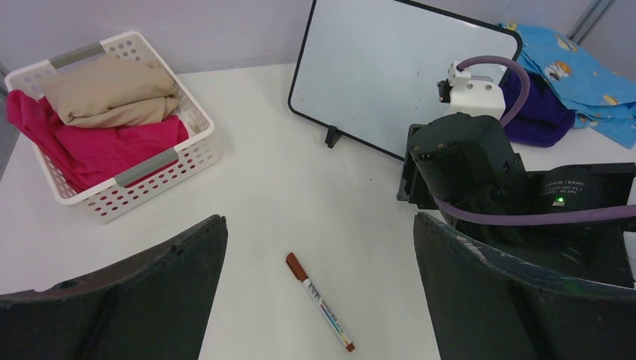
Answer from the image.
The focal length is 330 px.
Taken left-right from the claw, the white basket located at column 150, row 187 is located 9.5 inches left.
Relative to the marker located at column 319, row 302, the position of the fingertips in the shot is higher.
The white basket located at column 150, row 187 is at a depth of 18.0 inches.
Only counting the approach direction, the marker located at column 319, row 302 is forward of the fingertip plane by 2.3 inches.
